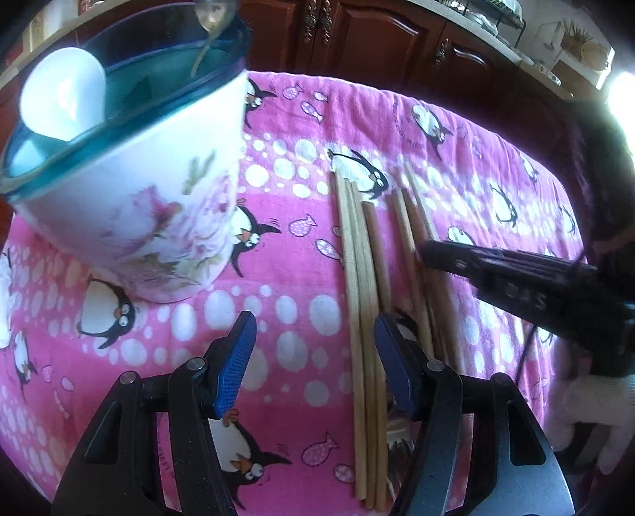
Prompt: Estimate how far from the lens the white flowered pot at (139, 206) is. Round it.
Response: 0.06 m

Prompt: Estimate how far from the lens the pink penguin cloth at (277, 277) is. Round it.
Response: 0.15 m

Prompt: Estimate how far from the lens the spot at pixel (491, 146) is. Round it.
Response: 0.22 m

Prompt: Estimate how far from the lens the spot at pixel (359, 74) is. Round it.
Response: 0.62 m

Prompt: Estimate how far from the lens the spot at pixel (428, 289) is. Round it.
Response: 0.16 m

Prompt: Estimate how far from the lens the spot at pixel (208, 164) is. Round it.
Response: 0.07 m

